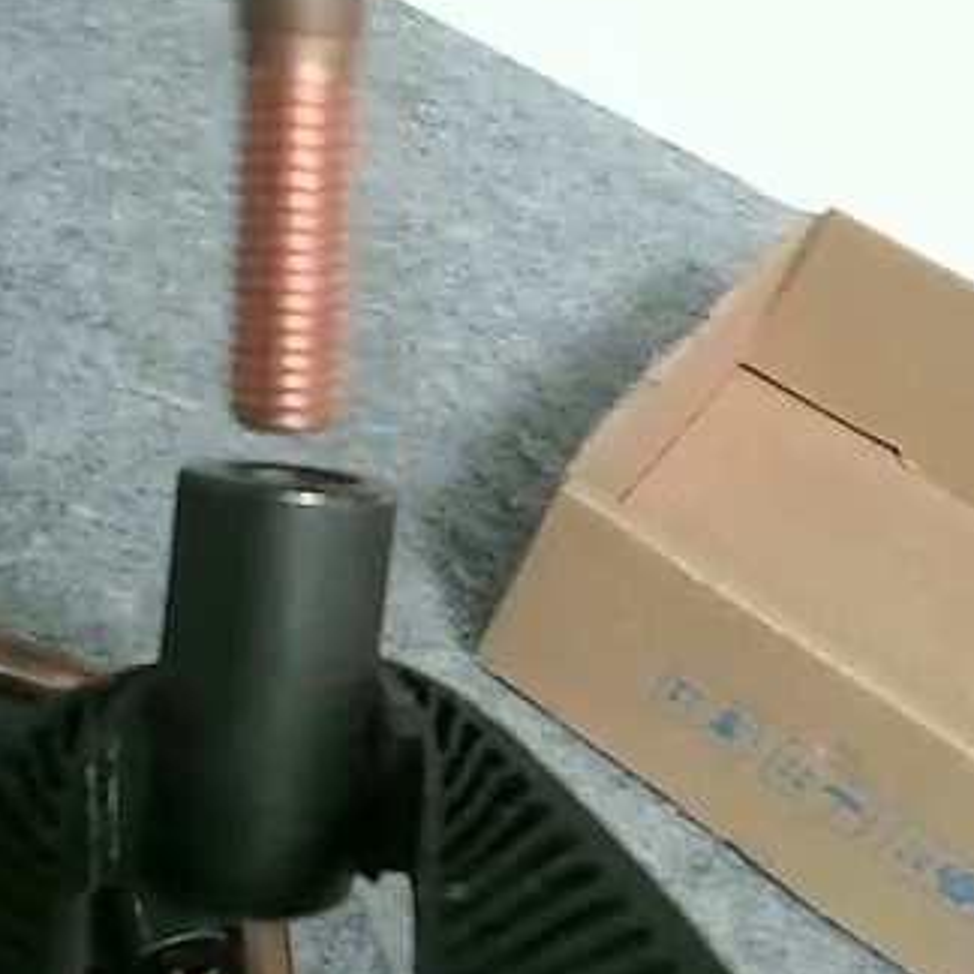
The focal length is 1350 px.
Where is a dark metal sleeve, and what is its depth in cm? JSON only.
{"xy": [263, 704], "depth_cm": 11.6}
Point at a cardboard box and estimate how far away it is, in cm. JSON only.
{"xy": [891, 578], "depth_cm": 31.6}
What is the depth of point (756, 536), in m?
0.315
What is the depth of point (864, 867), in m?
0.232
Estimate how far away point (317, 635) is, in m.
0.117
